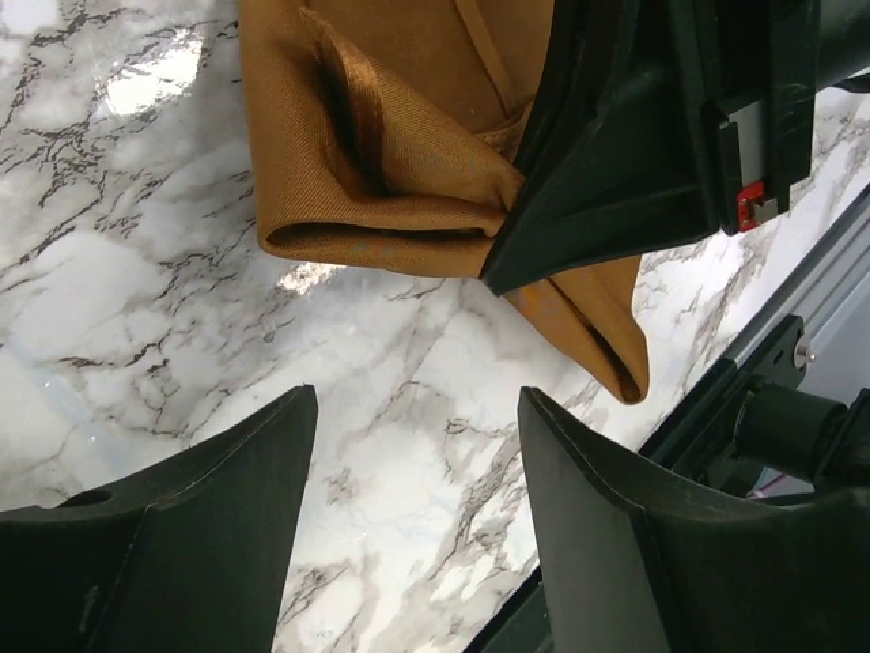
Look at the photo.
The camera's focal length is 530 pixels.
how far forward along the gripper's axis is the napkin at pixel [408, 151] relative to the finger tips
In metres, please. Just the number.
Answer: 0.056
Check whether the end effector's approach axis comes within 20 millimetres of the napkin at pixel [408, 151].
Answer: nope
